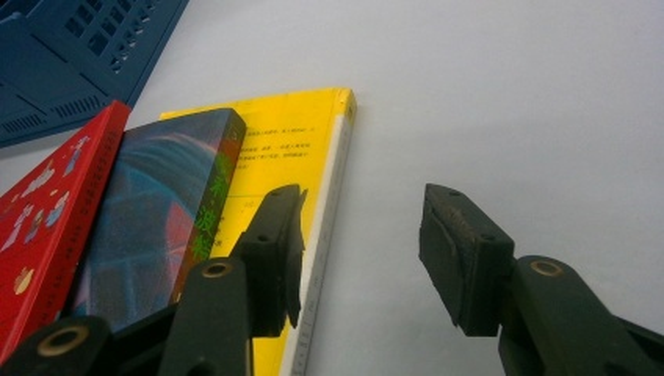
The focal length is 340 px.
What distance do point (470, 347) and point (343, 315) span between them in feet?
0.162

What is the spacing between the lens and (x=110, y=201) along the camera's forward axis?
0.606 ft

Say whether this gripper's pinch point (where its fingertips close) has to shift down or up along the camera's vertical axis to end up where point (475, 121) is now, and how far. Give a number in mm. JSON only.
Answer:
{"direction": "up", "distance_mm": 40}

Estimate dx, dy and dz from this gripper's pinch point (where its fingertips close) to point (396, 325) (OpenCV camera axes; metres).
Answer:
(0.017, 0.047, 0.020)

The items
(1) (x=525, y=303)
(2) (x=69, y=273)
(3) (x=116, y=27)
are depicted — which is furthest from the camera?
(3) (x=116, y=27)

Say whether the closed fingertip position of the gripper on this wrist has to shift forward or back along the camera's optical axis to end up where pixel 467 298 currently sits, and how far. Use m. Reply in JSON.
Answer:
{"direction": "back", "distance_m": 0.039}

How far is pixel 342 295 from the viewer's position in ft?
0.482

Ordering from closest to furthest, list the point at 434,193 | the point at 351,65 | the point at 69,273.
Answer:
the point at 434,193 → the point at 69,273 → the point at 351,65

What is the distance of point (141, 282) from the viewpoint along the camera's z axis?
147 mm

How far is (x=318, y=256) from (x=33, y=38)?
0.265m

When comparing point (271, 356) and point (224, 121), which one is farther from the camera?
point (224, 121)

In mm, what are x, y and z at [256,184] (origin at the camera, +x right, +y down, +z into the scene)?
(-39, -2, 176)

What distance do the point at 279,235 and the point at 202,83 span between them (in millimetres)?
246

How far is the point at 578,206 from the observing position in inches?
5.16

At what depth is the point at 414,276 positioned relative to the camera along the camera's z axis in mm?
140

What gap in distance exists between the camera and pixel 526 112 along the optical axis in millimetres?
160

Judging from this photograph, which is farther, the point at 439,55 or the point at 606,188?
the point at 439,55

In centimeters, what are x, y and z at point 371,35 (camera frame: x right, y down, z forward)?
(2.7, -10.4, 23.1)

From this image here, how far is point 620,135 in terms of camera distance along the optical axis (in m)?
0.139

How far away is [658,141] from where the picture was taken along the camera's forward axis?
0.133 meters

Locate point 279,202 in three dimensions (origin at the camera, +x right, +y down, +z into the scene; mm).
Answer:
(-14, 4, 91)

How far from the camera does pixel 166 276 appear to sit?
0.475 feet

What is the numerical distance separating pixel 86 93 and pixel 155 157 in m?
0.157

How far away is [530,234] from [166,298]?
0.484 feet

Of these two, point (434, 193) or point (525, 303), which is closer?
point (525, 303)

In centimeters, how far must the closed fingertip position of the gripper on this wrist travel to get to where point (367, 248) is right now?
4.7
